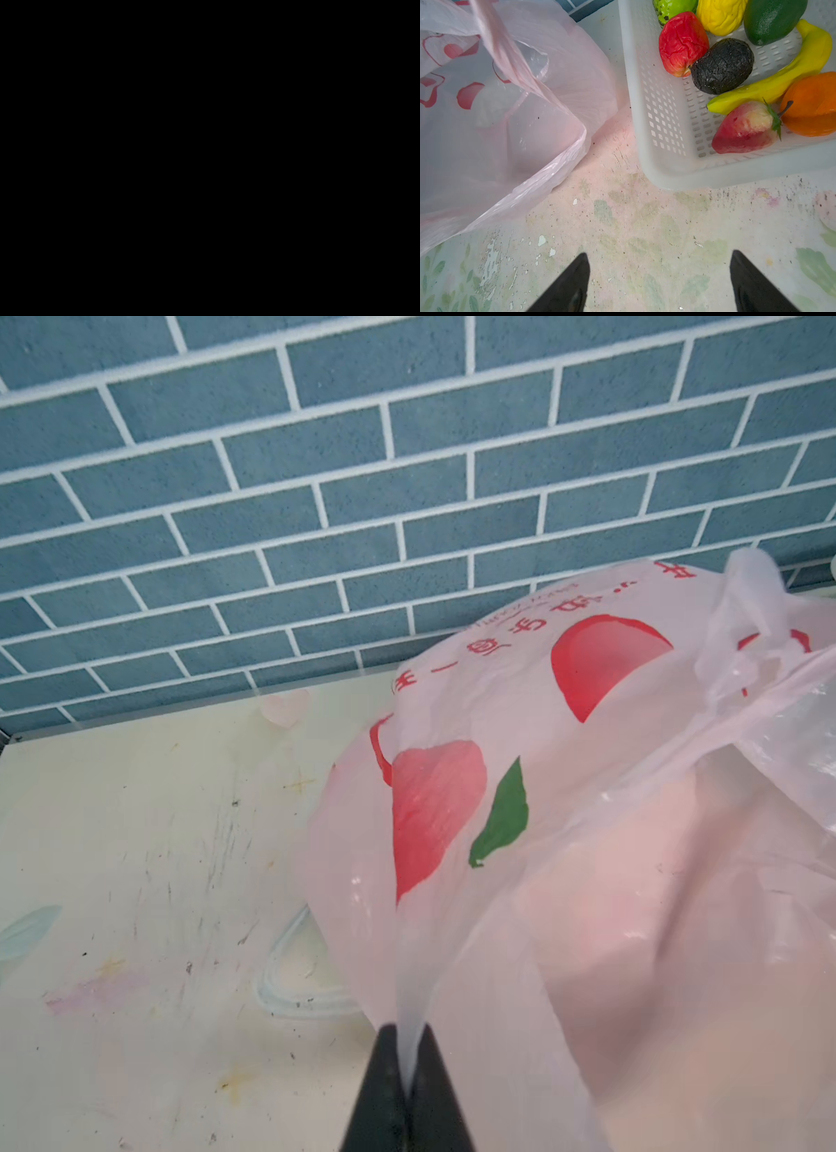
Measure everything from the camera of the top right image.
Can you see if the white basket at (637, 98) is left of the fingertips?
Yes
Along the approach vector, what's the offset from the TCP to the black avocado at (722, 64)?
18.6cm
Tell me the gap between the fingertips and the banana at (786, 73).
24.3cm
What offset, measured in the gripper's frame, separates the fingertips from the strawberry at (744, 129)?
Right by 9.5cm / up by 2.1cm / forward by 12.5cm
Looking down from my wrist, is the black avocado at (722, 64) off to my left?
No
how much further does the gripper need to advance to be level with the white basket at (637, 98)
14.7cm
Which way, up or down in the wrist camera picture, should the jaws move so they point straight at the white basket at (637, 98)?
Up
